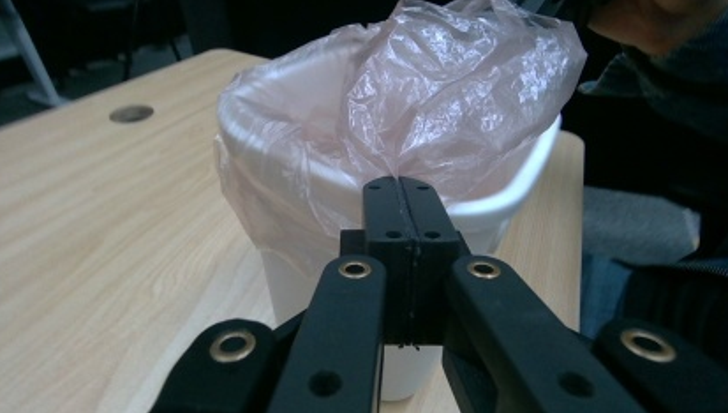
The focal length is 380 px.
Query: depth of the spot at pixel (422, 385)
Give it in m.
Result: approximately 0.227 m
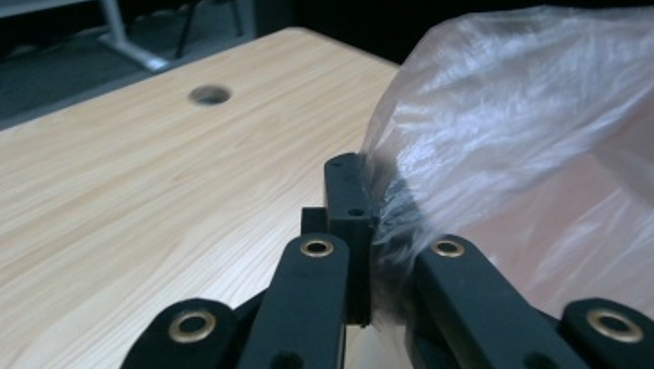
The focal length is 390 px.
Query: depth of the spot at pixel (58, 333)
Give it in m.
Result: approximately 0.246 m
